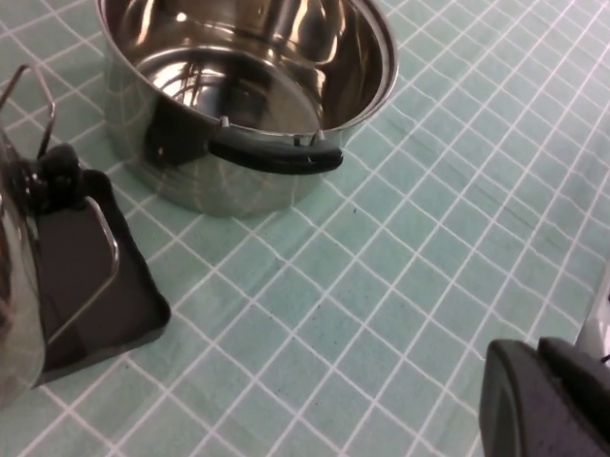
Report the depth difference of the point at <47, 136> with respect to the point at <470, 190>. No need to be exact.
About -13cm
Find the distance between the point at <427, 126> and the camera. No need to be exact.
About 64cm
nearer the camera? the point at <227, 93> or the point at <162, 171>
The point at <162, 171>
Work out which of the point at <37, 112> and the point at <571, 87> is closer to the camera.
The point at <37, 112>
